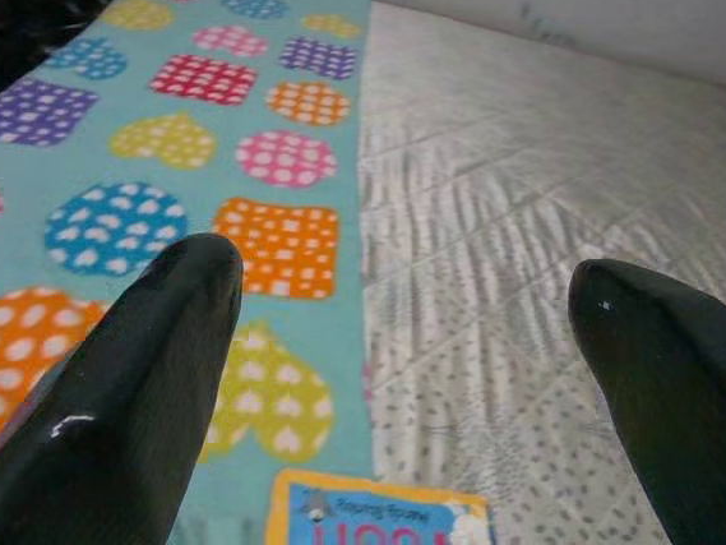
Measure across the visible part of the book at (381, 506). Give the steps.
True span: about 16.1 cm
Edges: (271, 506), (486, 506)
Apparent span = 486 - 271 = 215 px
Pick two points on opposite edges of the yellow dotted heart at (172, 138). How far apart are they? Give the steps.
True span: about 11.4 cm
Edges: (123, 128), (214, 147)
Apparent span = sqrt((214 - 123)^2 + (147 - 128)^2) = 93 px
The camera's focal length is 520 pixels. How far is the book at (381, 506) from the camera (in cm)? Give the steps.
Depth = focal length * true span / apparent span = 520 * 16.1 / 215 = 38.9 cm
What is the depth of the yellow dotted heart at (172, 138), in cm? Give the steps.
Depth = focal length * true span / apparent span = 520 * 11.4 / 93 = 63.7 cm
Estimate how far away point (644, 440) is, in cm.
7.7
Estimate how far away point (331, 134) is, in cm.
74.6
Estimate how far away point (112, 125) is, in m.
0.645
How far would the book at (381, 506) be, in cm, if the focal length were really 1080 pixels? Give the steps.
Depth = focal length * true span / apparent span = 1080 * 16.1 / 215 = 80.9 cm
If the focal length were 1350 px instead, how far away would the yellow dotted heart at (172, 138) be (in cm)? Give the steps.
Depth = focal length * true span / apparent span = 1350 * 11.4 / 93 = 165.5 cm
